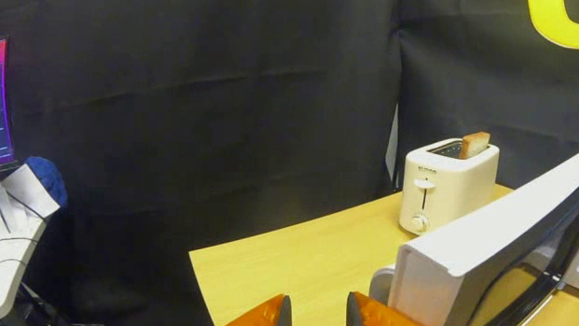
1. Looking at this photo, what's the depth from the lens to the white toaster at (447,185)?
Around 45.3 cm
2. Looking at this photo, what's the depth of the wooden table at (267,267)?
Around 47.9 cm
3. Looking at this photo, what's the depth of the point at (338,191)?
Around 105.2 cm
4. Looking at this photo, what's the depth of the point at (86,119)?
Around 69.4 cm
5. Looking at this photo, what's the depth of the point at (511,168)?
Around 71.3 cm
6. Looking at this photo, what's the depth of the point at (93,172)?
Around 73.9 cm
